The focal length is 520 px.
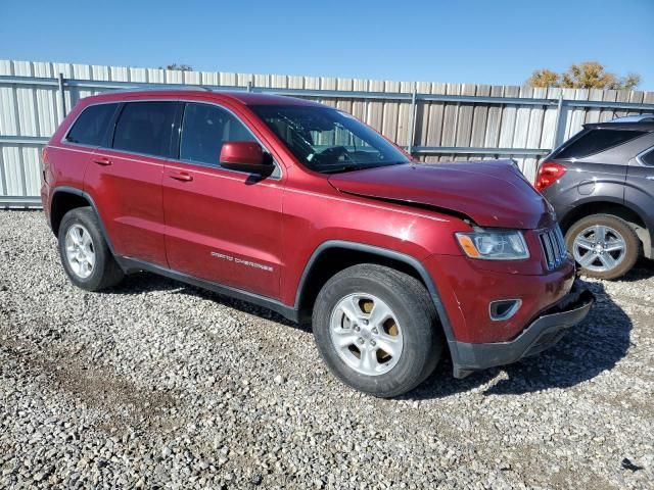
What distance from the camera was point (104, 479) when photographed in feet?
8.02

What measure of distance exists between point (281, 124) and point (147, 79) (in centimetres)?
645

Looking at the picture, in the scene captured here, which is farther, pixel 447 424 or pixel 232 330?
pixel 232 330

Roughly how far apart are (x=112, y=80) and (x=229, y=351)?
7.08 m

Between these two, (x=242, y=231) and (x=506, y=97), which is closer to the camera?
(x=242, y=231)

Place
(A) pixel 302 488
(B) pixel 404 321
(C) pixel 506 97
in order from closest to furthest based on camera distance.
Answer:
(A) pixel 302 488
(B) pixel 404 321
(C) pixel 506 97

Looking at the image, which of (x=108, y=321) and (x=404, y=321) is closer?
(x=404, y=321)

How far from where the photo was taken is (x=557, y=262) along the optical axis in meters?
3.20

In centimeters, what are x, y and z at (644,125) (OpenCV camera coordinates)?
(340, -129, 557)

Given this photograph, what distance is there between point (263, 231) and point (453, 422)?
1.69 m

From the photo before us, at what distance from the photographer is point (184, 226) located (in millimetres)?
3945

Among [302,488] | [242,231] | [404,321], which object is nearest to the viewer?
[302,488]

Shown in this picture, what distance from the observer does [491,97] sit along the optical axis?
999cm

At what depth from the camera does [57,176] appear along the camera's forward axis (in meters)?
4.86

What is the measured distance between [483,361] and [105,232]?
336 cm

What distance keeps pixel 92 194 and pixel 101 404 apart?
215 cm

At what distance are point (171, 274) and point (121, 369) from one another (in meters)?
0.92

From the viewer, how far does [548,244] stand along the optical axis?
3160 mm

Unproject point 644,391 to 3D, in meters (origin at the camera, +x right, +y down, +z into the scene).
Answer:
(2.13, 0.98, 3.49)

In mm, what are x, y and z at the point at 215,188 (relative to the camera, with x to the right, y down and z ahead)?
(-796, -403, 3695)

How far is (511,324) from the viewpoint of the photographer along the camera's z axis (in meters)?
2.90

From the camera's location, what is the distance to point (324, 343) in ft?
11.0

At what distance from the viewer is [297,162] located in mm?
3445
